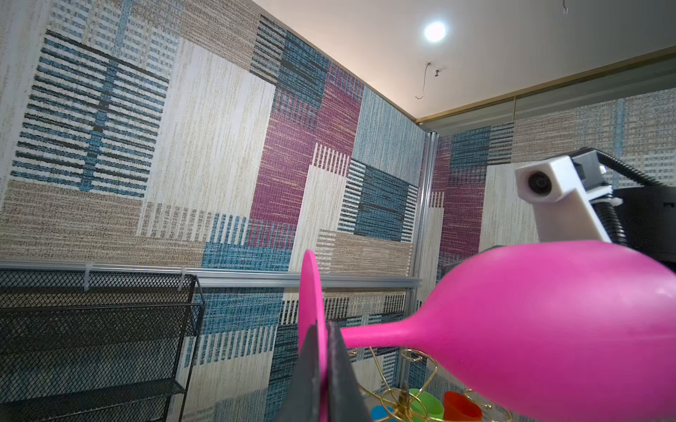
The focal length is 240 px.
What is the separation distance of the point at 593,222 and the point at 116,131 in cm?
62.5

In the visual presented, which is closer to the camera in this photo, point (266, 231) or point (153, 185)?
point (153, 185)

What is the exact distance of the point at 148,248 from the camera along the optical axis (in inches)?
17.67

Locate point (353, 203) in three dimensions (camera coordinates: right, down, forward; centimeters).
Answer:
(9.0, -0.4, 74.9)

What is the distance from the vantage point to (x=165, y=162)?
0.453 metres

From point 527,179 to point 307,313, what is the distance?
231 millimetres

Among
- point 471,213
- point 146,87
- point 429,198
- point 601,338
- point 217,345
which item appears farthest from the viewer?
point 429,198

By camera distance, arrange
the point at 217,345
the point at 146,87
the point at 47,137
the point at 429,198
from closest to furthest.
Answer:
the point at 47,137 < the point at 146,87 < the point at 217,345 < the point at 429,198

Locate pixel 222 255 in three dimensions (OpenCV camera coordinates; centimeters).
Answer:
(-22.7, 10.6, 52.9)

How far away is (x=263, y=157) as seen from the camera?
1.848 feet

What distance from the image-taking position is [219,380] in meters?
0.541

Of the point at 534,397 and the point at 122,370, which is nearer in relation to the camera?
the point at 534,397

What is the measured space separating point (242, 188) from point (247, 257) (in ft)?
0.504

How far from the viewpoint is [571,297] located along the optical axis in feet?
0.304

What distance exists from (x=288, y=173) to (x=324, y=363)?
1.809 feet

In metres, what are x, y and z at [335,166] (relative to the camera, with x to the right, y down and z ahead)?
(0.031, -0.104, 0.693)

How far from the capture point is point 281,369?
63.6 centimetres

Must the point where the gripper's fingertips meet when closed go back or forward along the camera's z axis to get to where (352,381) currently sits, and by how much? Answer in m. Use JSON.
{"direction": "back", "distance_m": 0.029}

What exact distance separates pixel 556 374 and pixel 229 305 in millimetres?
576

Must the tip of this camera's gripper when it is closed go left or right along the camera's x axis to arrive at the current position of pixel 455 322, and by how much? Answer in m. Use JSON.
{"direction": "right", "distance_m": 0.059}

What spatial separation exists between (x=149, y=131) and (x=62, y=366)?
39.5 cm

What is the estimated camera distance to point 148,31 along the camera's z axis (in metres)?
0.426

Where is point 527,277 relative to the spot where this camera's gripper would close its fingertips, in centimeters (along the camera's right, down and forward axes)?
(8.8, -2.1, 0.7)

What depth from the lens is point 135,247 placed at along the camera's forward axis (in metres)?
0.437

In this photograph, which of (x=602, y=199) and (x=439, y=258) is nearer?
(x=602, y=199)

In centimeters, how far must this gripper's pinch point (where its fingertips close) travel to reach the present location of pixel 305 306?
2.2

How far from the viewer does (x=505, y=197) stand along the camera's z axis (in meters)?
0.757
